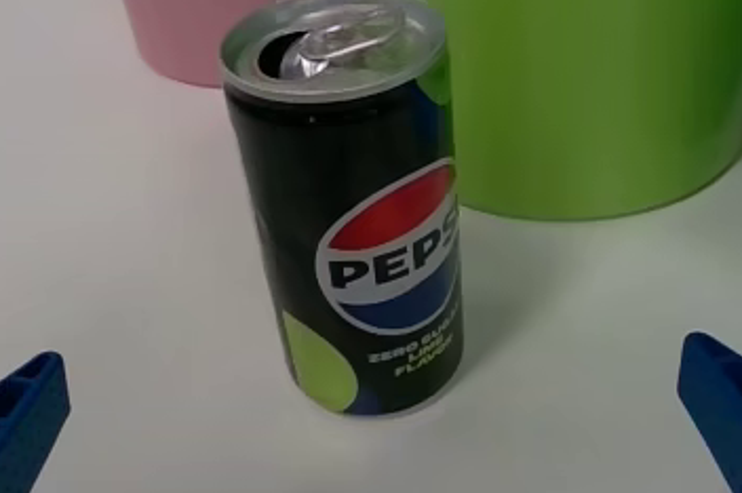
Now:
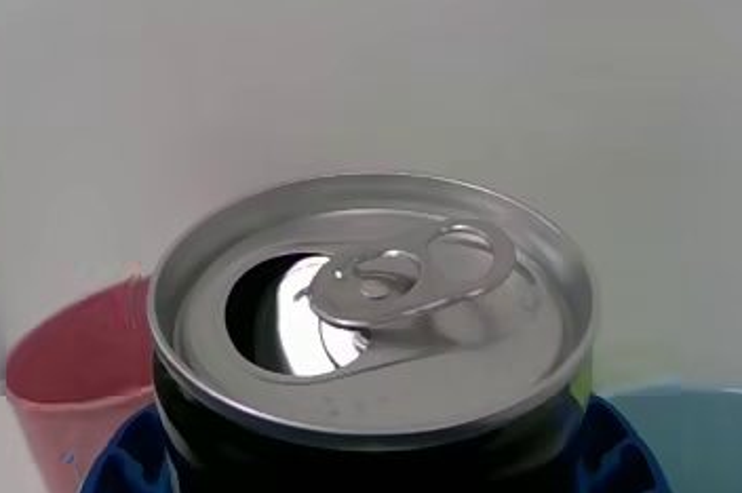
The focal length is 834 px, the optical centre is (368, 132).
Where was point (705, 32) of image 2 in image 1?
out of view
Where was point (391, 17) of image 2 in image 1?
out of view
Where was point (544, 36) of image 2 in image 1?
out of view
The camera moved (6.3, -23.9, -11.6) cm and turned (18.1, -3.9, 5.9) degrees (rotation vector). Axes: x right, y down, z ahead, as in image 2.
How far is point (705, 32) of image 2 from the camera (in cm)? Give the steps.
In image 1: out of view, so can't triangulate
Depth ~ 32.4 cm
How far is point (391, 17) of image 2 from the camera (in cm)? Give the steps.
In image 1: out of view, so can't triangulate
Depth ~ 42.6 cm
